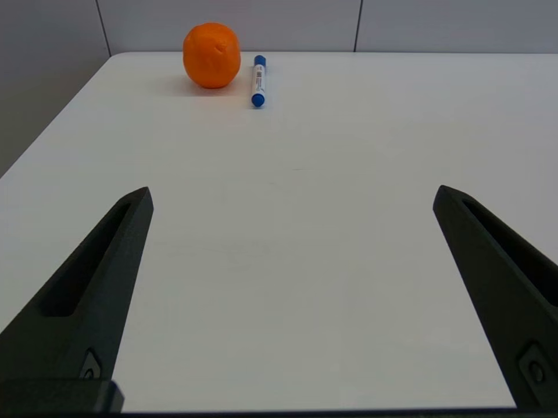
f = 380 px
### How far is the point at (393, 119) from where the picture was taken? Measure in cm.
about 43.6 cm

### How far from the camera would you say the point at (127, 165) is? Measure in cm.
about 35.6 cm

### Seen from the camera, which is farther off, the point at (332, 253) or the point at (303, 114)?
the point at (303, 114)

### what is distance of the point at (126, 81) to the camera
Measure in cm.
about 51.4 cm

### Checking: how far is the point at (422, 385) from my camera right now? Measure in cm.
about 20.0 cm

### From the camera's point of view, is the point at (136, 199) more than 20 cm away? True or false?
false

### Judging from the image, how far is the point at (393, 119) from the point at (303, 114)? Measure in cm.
about 10.4 cm

